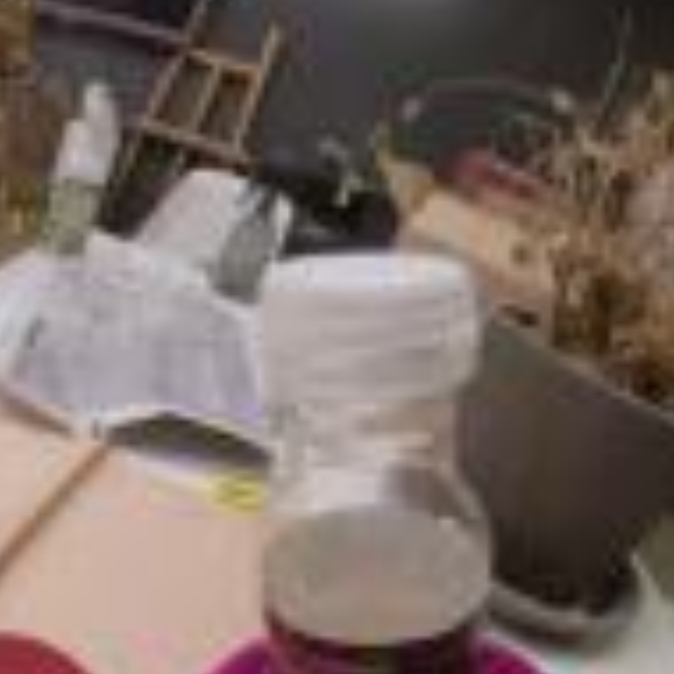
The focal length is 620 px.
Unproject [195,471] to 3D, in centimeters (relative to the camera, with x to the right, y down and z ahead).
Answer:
(-11.5, 10.6, 48.2)

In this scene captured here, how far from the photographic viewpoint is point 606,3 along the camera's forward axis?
7.162ft

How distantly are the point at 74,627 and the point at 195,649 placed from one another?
0.227ft

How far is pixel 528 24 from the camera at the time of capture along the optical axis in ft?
7.300

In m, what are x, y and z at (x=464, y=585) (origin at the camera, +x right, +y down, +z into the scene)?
(0.021, 0.042, 0.097)

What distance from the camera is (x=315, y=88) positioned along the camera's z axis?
2.313 meters

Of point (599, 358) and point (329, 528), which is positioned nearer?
point (329, 528)

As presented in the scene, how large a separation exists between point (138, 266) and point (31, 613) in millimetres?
639

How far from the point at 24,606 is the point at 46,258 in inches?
24.15

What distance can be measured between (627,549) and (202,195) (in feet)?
5.235

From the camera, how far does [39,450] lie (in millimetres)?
417

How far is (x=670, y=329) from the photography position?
0.435 metres

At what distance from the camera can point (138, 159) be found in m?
2.389

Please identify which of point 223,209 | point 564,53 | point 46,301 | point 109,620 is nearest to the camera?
point 109,620

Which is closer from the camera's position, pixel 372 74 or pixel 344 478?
pixel 344 478

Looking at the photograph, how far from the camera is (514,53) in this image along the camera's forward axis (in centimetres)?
225.9

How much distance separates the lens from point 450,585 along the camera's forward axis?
0.313 ft

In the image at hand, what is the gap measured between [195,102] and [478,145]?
1.146 metres

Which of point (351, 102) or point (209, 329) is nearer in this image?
point (209, 329)

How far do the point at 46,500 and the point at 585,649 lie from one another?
1.407 ft

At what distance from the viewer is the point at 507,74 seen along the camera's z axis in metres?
2.283

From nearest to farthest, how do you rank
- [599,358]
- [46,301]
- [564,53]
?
1. [599,358]
2. [46,301]
3. [564,53]

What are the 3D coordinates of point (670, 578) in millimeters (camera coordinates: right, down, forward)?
(1380, 978, 2163)
